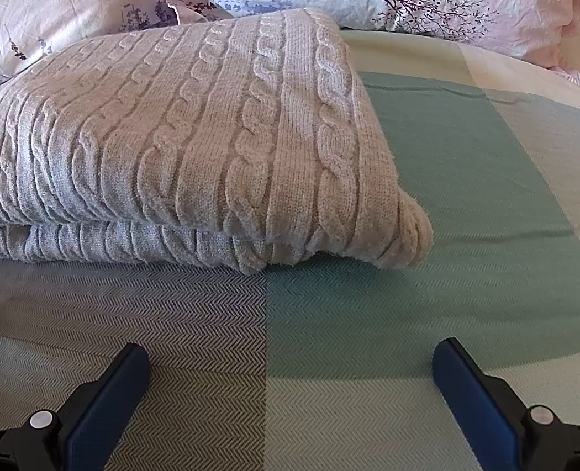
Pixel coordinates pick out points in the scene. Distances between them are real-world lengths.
Between pixel [60, 220] and pixel [449, 142], the distance is 0.206 m.
The distance from the camera to pixel [489, 299] minus the distance to pixel [391, 196] comes out to 0.026 m.
From the lens, pixel [60, 220] is about 0.121 m away.
Looking at pixel [205, 10] and pixel [450, 465], what sits nearer the lens is pixel [450, 465].
Of pixel [449, 142] and pixel [139, 229], the one in front from the camera's view is pixel [139, 229].
